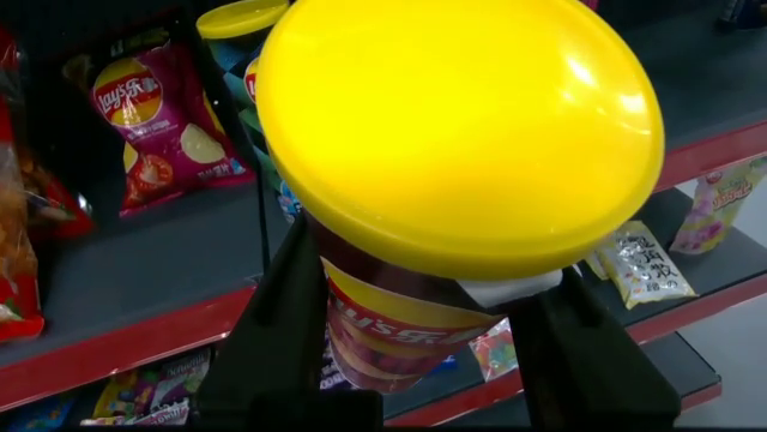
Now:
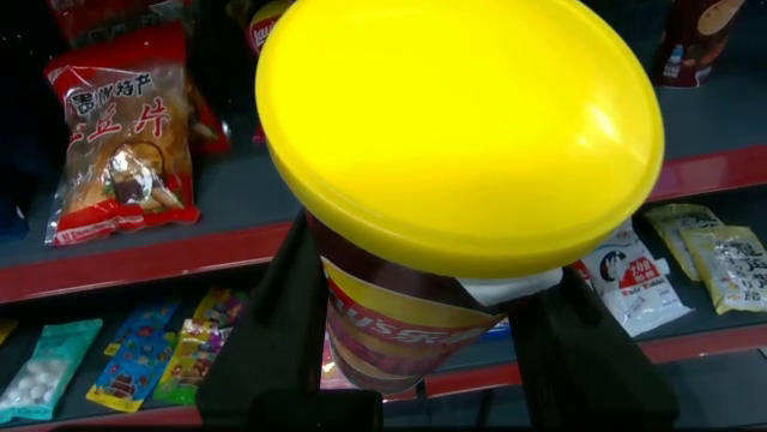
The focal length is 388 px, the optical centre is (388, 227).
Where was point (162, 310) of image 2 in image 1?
[52, 413]
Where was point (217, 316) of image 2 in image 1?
[123, 407]
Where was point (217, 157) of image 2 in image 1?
[75, 243]
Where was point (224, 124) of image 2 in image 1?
[82, 199]
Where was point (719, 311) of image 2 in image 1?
[628, 306]
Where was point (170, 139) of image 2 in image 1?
[2, 236]
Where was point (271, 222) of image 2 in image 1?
[133, 322]
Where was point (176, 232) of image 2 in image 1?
[12, 353]
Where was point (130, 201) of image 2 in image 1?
out of view
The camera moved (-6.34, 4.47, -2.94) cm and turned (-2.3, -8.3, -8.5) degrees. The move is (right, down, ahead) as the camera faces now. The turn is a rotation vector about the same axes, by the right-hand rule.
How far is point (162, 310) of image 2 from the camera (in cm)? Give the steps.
Match in image 1: (52, 413)
Lens distortion: small
Without the rotation = (52, 413) rotated by (2.3, 8.3, 8.5) degrees = (125, 335)
Parallax in x = 125 - 162 = -37 px
Pixels from centre = 125 - 388 = -263 px
Depth = (focal length * move right - pixels from centre * move ahead) / parallax = (388 * (-6.34) - (-263) * (-2.94)) / (-37) = (-2459.92 - 773.22) / (-37) = -3233.14 / (-37) = 87.4 cm
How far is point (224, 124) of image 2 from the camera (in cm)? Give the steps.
Match in image 1: (82, 199)
Lens distortion: small
Without the rotation = (82, 199) rotated by (2.3, 8.3, 8.5) degrees = (170, 150)
Parallax in x = 170 - 224 = -54 px
Pixels from centre = 170 - 388 = -218 px
Depth = (focal length * move right - pixels from centre * move ahead) / parallax = (388 * (-6.34) - (-218) * (-2.94)) / (-54) = (-2459.92 - 640.92) / (-54) = -3100.84 / (-54) = 57.4 cm
